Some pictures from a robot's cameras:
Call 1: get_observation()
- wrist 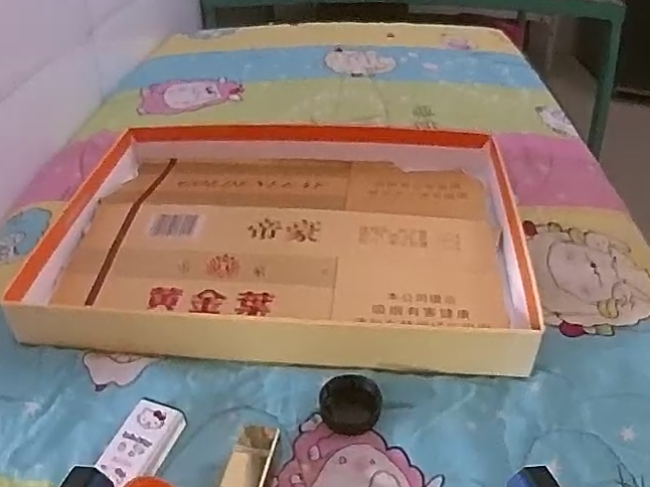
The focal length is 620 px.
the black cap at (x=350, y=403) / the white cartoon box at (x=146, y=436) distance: 10.0 cm.
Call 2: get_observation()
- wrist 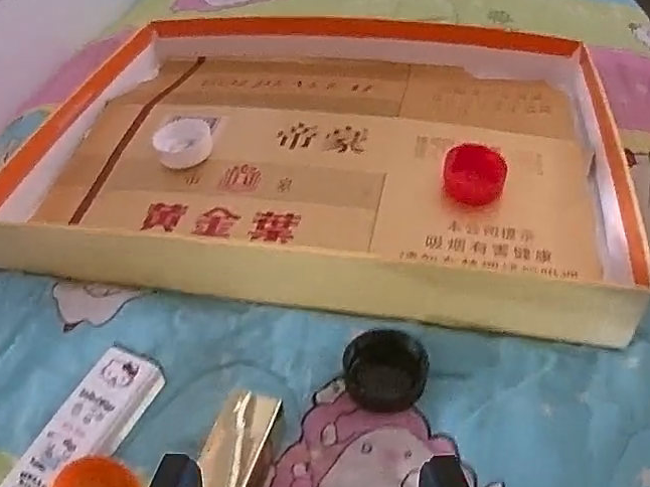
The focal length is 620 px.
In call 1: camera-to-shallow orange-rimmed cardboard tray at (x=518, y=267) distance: 35.5 cm.
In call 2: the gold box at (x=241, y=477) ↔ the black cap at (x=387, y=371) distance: 6.4 cm.
